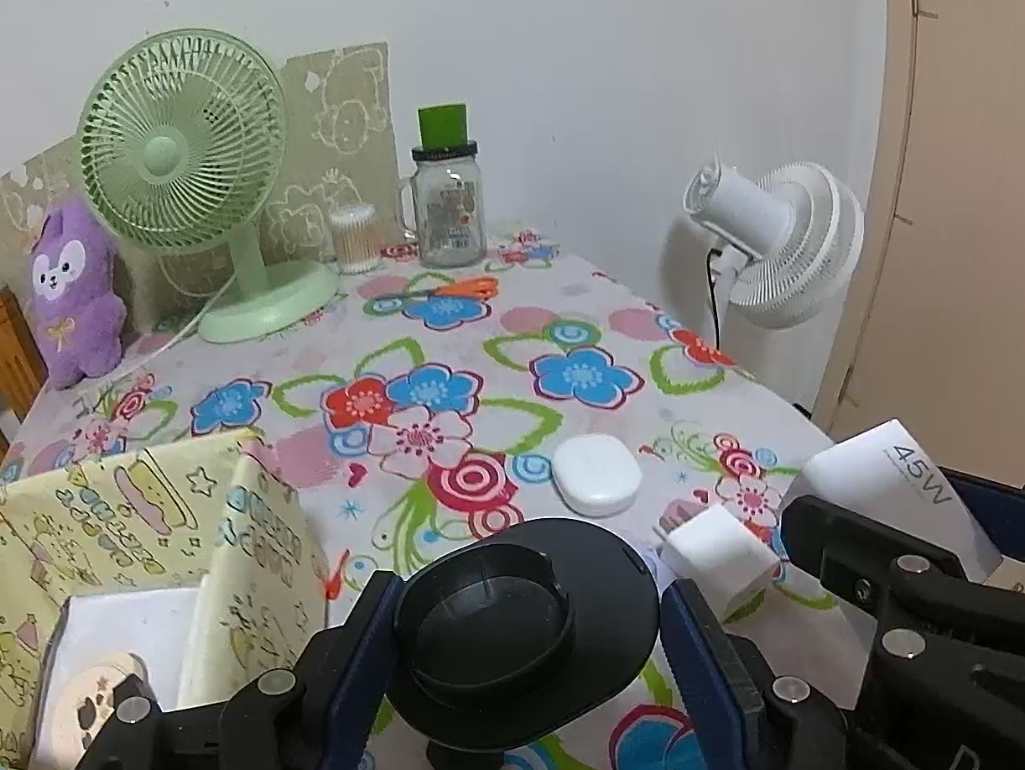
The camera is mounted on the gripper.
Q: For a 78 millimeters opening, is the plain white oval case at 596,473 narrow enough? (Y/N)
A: Y
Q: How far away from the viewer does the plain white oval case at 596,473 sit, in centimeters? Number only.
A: 27.9
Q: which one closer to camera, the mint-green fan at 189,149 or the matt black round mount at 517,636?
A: matt black round mount
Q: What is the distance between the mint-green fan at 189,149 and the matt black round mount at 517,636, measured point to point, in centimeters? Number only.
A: 43.5
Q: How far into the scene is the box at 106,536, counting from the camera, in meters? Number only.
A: 0.192
